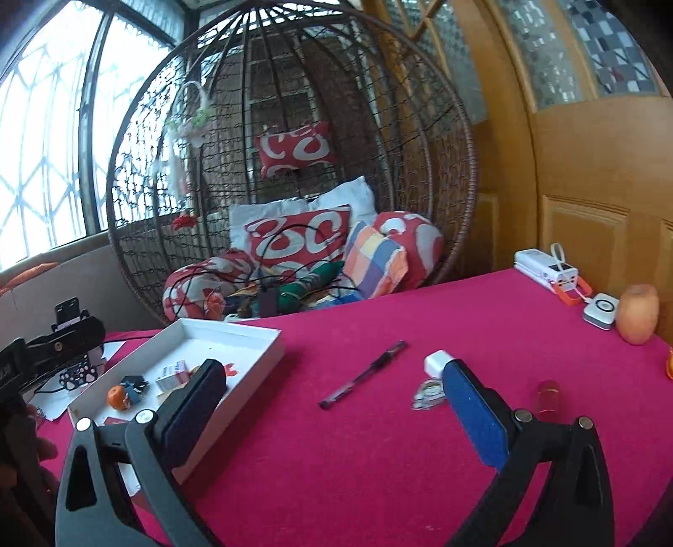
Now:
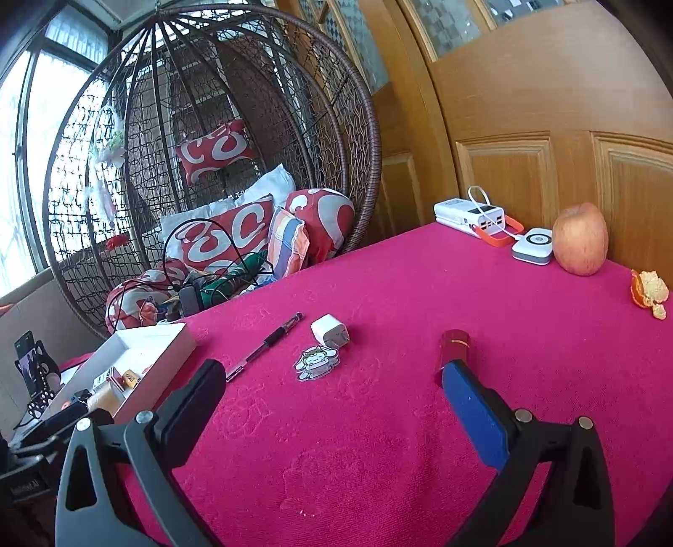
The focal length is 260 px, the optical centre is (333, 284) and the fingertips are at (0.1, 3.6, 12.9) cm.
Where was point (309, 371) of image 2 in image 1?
[426, 401]
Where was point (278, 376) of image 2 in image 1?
[391, 402]
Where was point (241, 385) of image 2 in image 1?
[351, 406]
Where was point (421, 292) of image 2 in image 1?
[512, 339]
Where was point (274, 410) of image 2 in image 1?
[394, 436]
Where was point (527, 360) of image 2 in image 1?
[594, 411]
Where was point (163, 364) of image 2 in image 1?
[255, 372]
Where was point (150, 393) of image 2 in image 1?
[238, 401]
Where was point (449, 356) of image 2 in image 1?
[549, 402]
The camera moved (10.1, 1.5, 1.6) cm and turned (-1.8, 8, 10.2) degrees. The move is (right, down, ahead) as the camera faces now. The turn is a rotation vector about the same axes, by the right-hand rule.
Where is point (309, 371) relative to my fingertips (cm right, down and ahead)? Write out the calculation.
Match in image 1: (426, 401)
Lens distortion: too large to triangulate
Depth ≈ 22.7 cm
Right of the camera ≈ -2.2 cm
Down from the camera ≈ 8.0 cm
Offset = (right, down, depth) - fingertips = (-2.2, 8.0, 22.7) - (0.1, 3.6, 12.9) = (-2.3, 4.4, 9.8) cm
Between the fingers? no
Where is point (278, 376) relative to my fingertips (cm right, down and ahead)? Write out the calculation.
Match in image 1: (391, 402)
Lens distortion: too large to triangulate
Depth ≈ 24.3 cm
Right of the camera ≈ -5.5 cm
Down from the camera ≈ 9.2 cm
Offset = (right, down, depth) - fingertips = (-5.5, 9.2, 24.3) - (0.1, 3.6, 12.9) = (-5.6, 5.6, 11.4) cm
Between the fingers? no
